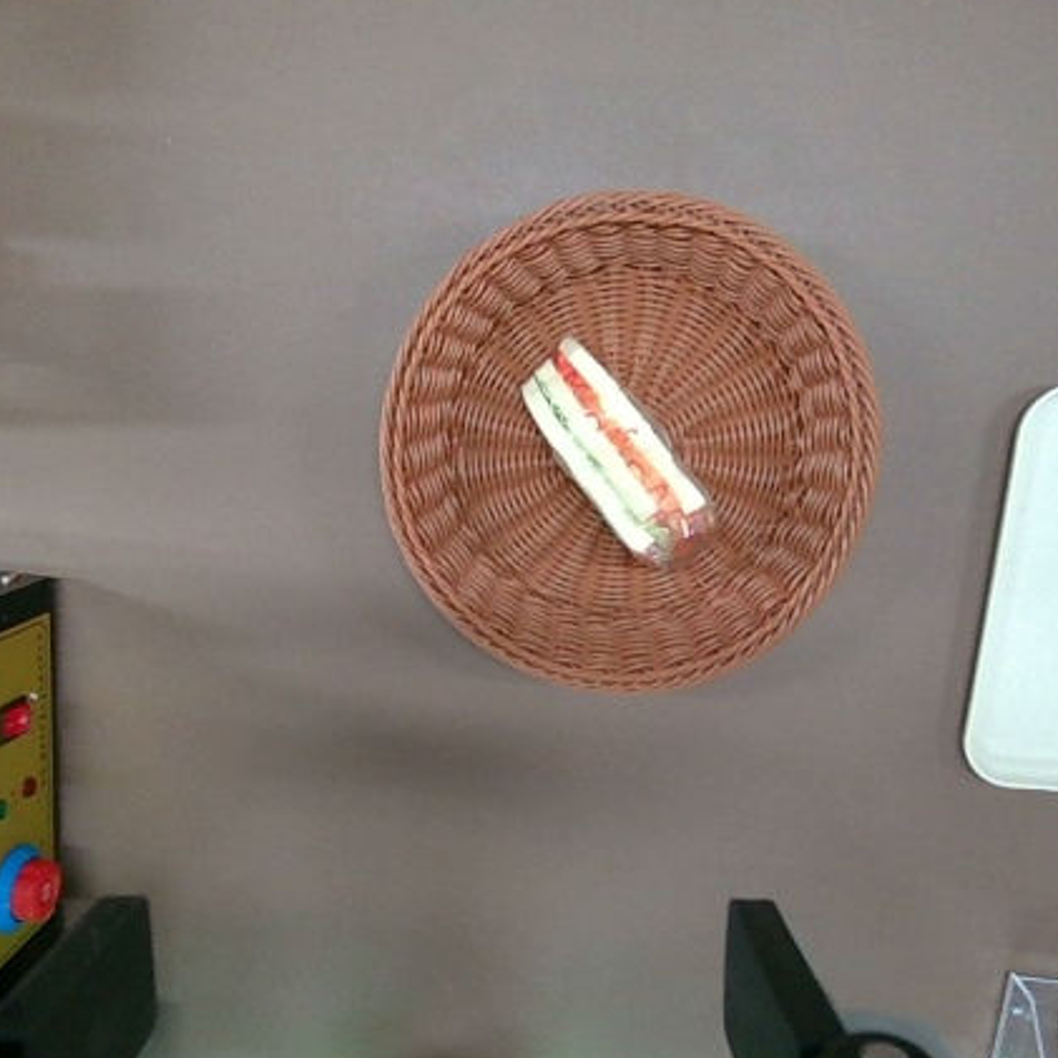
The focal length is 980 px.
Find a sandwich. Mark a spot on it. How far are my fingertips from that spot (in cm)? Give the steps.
Where the fingertips would meet: at (447, 913), depth ~ 16.3 cm
Sandwich: at (616, 451), depth ~ 53.4 cm
Ahead = object depth - fingertip depth = 53.4 - 16.3 = 37.1 cm
Right of the fingertips ~ 6.5 cm
Down from the fingertips ~ -13.4 cm
Total distance = sqrt(ahead**2 + right**2 + down**2) = sqrt(37.1**2 + 6.5**2 + (-13.4)**2) = 40.0 cm
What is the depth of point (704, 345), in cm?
59.8
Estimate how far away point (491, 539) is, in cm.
63.4
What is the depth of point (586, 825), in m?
0.69
